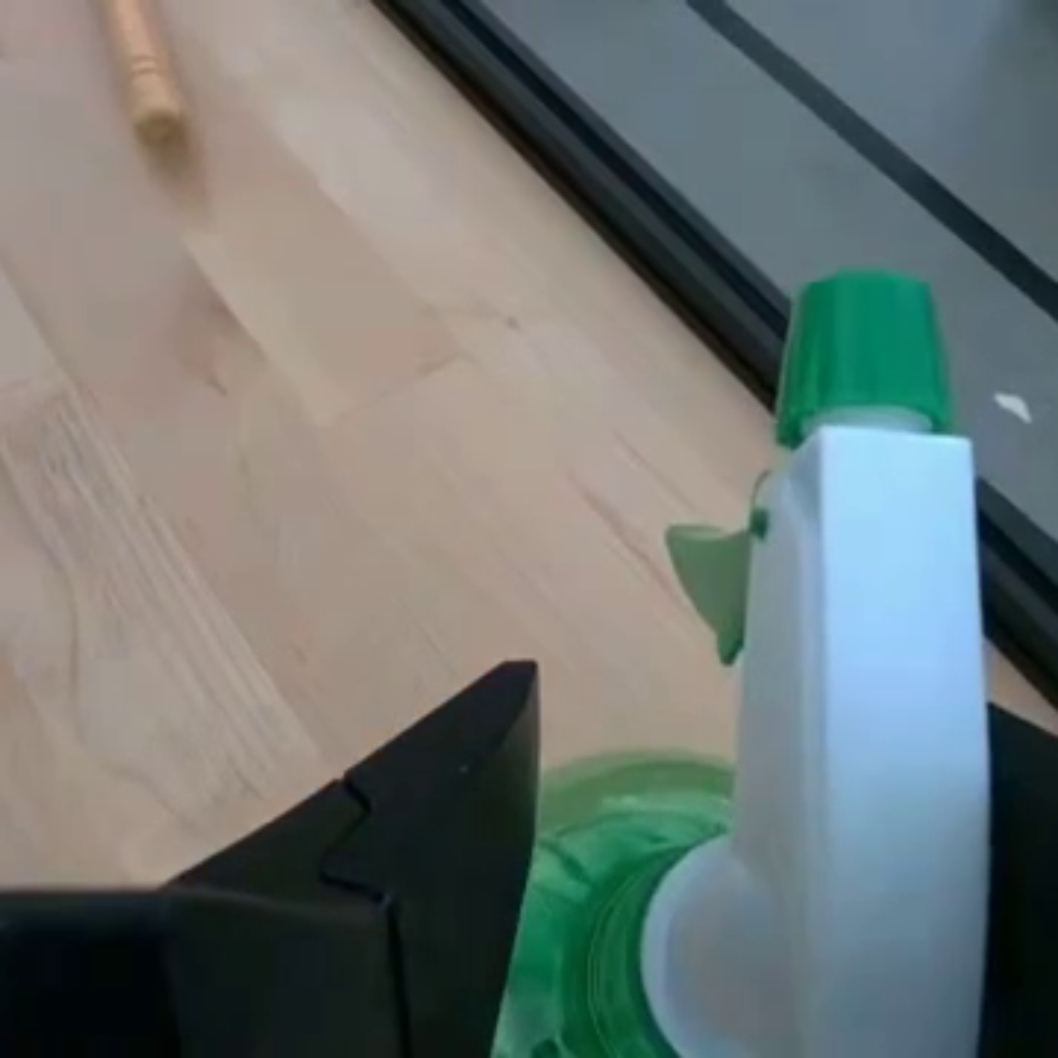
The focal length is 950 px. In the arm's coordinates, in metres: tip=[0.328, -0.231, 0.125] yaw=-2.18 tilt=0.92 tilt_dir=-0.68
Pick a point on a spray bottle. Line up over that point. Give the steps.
Spray bottle: pixel (856, 648)
Spot straight below the gripper: (700, 693)
Gap right in the picture: about 0.007 m
Gap up in the picture: about -0.008 m (measured parallel to the ground, though from here the point appears above the landing spot)
Picture right, in the arm's axes = (cos(yaw), sin(yaw)) = (cos(-2.18), sin(-2.18)) = (-0.572, -0.820)
Picture up, in the arm's axes = (-sin(yaw), cos(yaw)) = (0.820, -0.572)
Move = gap right * picture right + gap up * picture up = 0.007 * (-0.572, -0.820) + (-0.008) * (0.820, -0.572) = (-0.011, -0.001) m
Goal = tip + move = (0.328, -0.231) + (-0.011, -0.001) = (0.317, -0.232) m
Distance to move = sqrt((-0.011)^2 + (-0.001)^2) = 0.011 m
Lined up before moving (within 0.02 m)? 0.011 < 0.02, so yes
